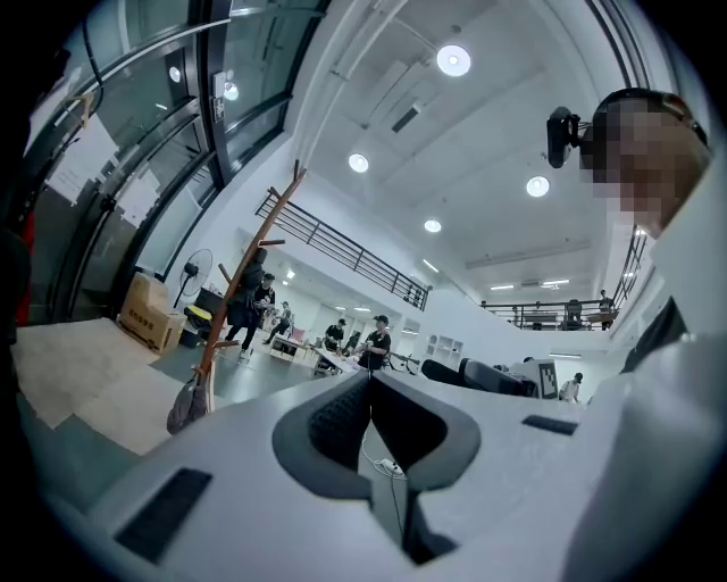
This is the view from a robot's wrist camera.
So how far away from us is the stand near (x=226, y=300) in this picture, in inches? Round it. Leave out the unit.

18

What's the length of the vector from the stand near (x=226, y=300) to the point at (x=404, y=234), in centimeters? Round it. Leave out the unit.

663

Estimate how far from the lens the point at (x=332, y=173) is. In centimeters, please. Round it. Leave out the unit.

467

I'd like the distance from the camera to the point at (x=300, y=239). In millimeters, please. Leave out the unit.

4013

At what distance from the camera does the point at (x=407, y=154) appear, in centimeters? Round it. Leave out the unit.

373

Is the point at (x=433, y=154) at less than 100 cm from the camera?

no

